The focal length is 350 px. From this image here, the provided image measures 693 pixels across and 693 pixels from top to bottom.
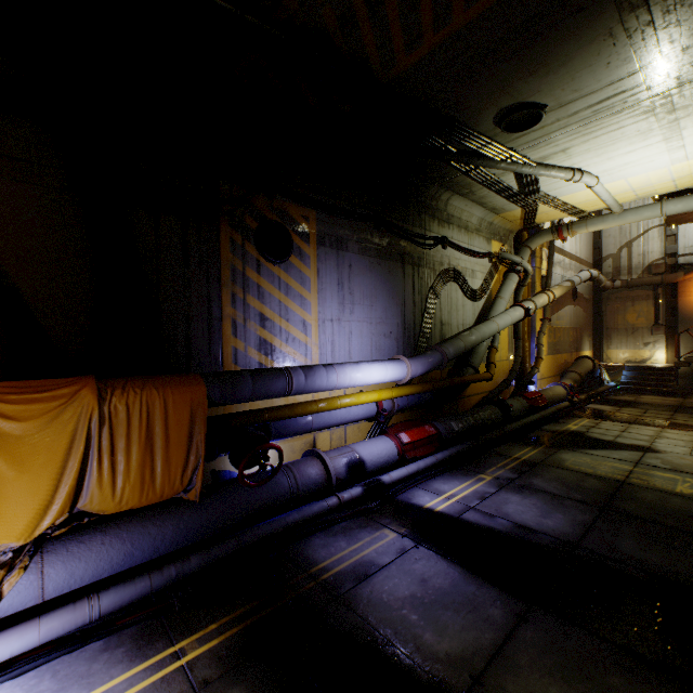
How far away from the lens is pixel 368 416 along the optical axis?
7.44 meters

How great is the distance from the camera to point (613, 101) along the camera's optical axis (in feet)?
20.9

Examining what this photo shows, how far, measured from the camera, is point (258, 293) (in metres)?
6.47

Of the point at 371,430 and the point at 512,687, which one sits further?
the point at 371,430

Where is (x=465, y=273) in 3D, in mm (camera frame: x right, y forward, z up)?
(3924, 11469, 2419)

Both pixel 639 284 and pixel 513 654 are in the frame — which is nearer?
pixel 513 654

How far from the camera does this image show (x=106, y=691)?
2852 mm

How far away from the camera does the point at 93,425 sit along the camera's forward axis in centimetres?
376

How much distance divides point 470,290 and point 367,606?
9.91m

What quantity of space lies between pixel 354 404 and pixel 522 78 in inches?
248

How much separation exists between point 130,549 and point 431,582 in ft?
11.5

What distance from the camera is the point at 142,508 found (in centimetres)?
436

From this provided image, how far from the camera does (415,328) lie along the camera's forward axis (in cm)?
967

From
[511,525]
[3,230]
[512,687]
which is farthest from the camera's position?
[511,525]

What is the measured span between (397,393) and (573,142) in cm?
680

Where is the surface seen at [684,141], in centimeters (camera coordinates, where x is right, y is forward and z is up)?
(755, 773, 458)

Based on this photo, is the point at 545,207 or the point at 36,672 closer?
the point at 36,672

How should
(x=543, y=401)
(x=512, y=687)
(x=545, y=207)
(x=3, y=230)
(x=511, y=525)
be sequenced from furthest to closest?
(x=543, y=401) > (x=545, y=207) > (x=511, y=525) > (x=3, y=230) > (x=512, y=687)

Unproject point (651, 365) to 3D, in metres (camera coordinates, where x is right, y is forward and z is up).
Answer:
(16.54, 18.80, -1.03)

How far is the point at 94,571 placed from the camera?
12.4 feet

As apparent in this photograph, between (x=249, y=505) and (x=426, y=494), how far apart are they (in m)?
3.20

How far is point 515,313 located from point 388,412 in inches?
247

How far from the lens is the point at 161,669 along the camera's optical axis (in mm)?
3031
